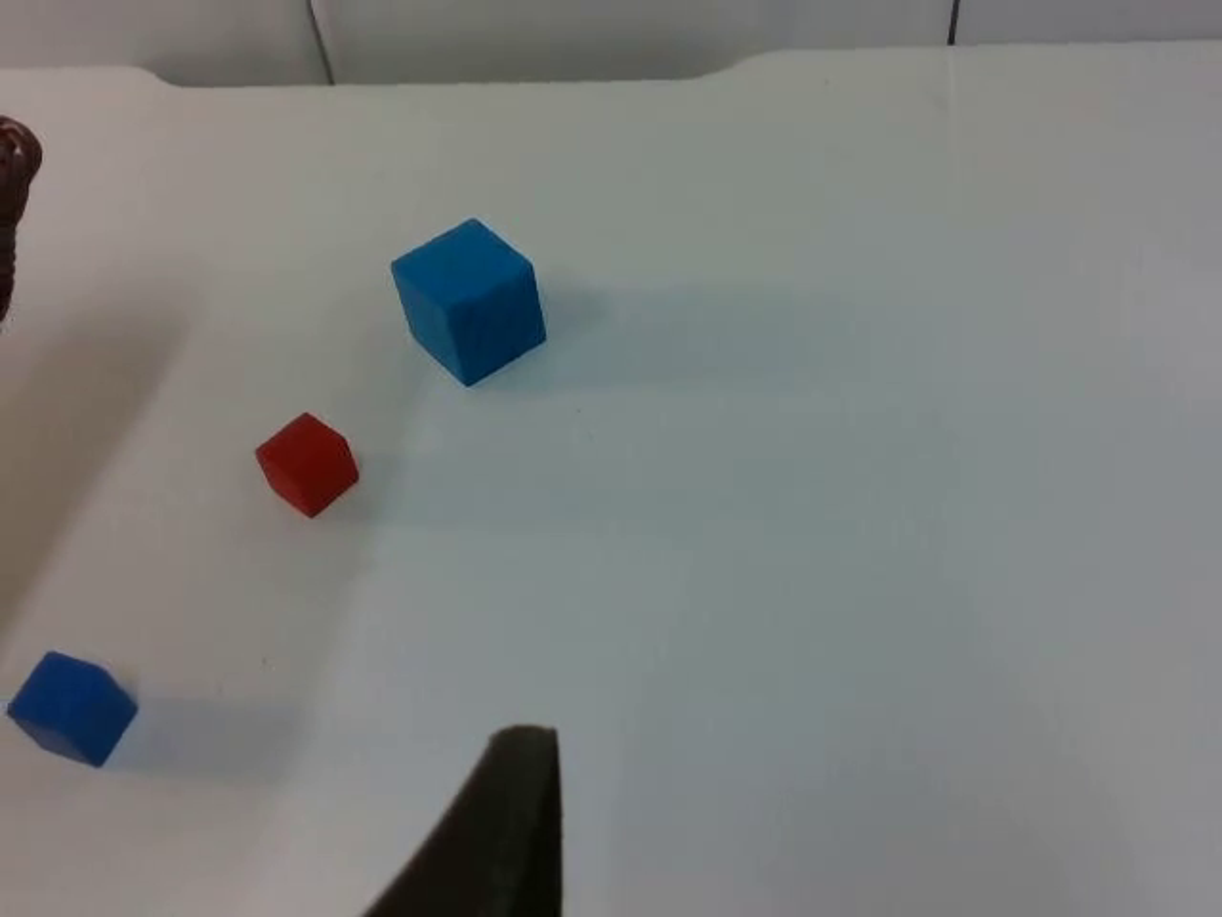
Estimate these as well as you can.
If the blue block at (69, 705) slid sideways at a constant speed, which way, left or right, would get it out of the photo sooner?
left
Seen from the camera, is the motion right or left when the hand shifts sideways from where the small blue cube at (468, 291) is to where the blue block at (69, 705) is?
left
